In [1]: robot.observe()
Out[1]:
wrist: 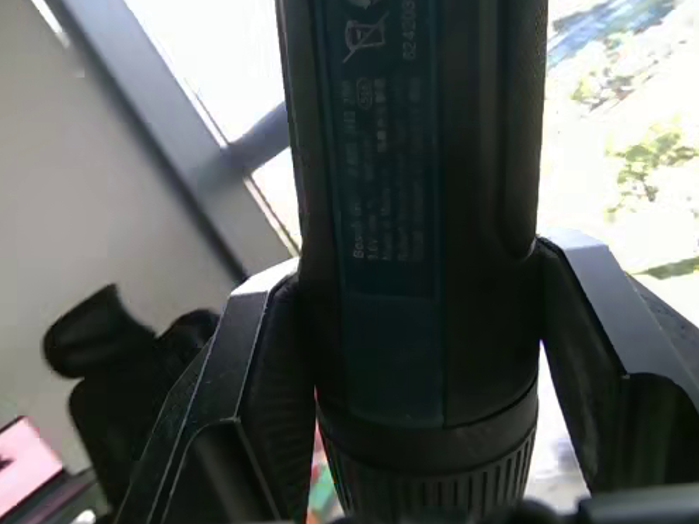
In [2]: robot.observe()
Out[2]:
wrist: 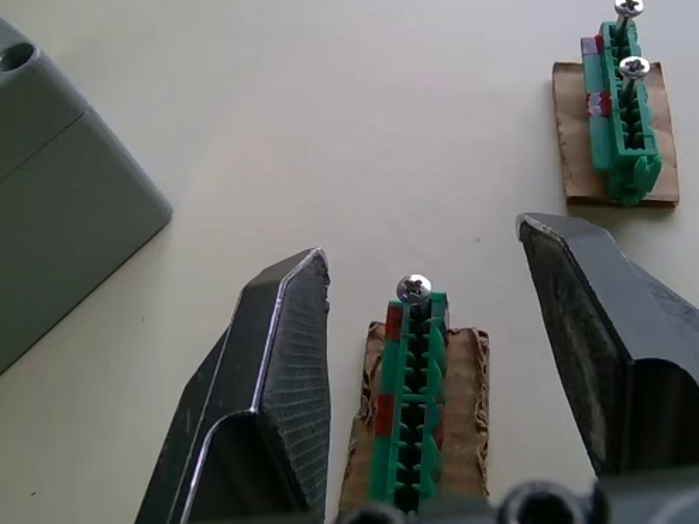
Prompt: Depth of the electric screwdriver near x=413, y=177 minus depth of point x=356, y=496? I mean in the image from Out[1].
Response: -2.6 cm.

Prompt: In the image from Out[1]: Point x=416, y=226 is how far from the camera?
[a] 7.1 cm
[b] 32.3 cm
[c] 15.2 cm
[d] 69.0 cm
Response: a

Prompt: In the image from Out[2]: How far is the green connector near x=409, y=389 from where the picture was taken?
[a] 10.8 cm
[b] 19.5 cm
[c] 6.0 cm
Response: a

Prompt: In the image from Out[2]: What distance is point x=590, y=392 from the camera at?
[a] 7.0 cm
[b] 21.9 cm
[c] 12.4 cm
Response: a

